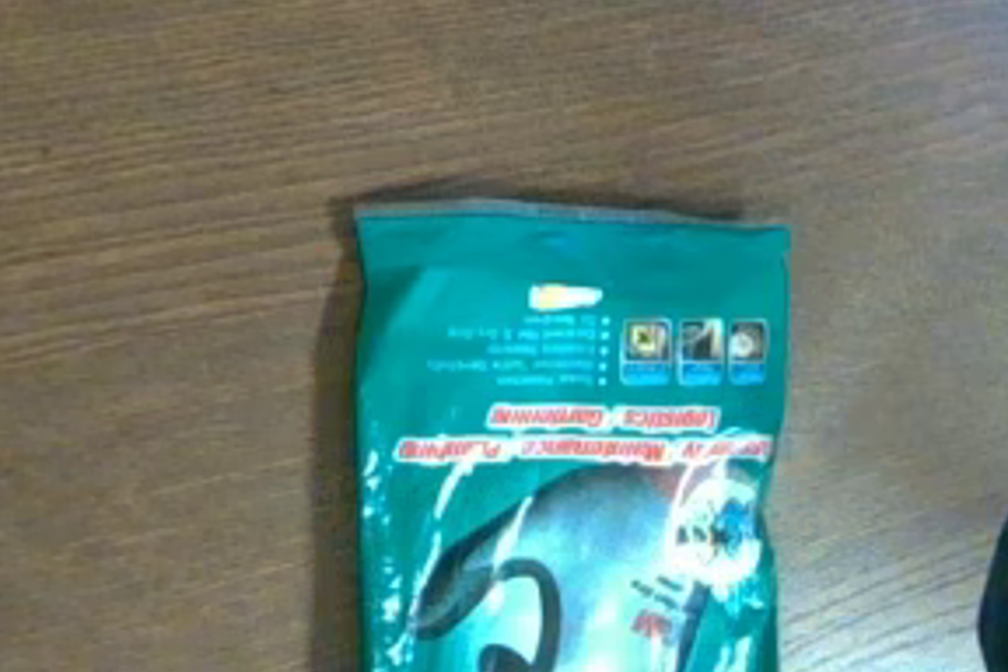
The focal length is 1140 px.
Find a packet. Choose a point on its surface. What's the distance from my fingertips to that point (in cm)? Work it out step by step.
Where the fingertips would meet: at (420, 584), depth ≈ 9.5 cm
Packet: at (572, 327), depth ≈ 33.9 cm
Ahead = object depth - fingertip depth = 33.9 - 9.5 = 24.4 cm
Right of the fingertips ≈ 4.3 cm
Down from the fingertips ≈ 0.9 cm
Distance = √(ahead² + right² + down²) = √(24.4² + 4.3² + 0.9²) = 24.8 cm
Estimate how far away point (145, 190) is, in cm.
33.2
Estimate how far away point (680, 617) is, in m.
0.344
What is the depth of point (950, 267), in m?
0.393
